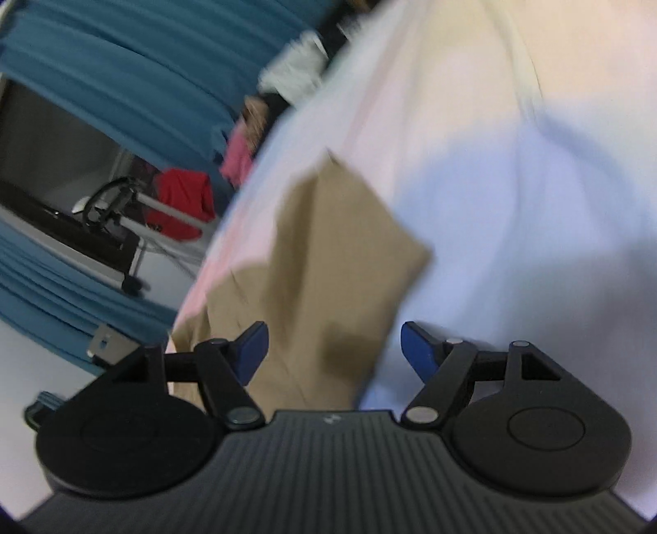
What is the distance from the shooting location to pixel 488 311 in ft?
0.407

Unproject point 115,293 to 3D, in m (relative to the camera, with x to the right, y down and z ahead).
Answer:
(-1.258, 0.210, 1.420)

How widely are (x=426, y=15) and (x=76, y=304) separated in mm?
2051

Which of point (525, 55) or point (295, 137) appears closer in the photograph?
point (525, 55)

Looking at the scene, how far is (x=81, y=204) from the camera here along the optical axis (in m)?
0.854

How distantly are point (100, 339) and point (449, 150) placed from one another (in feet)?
5.324

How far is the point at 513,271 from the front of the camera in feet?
0.396

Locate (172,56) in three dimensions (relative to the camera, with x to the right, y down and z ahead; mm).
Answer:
(-782, -974, 1090)

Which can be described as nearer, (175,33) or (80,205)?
(80,205)

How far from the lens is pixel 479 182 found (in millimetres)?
155

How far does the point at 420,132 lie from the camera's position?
21.3 centimetres

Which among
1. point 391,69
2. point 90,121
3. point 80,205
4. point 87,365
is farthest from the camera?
point 87,365

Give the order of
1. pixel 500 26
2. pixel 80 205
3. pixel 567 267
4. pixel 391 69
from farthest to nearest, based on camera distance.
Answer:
pixel 80 205, pixel 391 69, pixel 500 26, pixel 567 267

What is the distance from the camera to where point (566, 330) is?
0.091m

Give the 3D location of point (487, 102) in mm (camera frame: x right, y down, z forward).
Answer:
(104, -104, 168)

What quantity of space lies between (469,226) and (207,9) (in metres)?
1.645

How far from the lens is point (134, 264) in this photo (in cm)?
151.0

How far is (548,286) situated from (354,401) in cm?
11.4

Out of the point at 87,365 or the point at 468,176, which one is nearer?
the point at 468,176

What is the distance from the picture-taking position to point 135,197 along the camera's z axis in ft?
3.348

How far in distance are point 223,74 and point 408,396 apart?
1.577 meters

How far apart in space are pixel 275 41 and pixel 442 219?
5.118ft

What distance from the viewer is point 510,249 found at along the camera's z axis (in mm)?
126
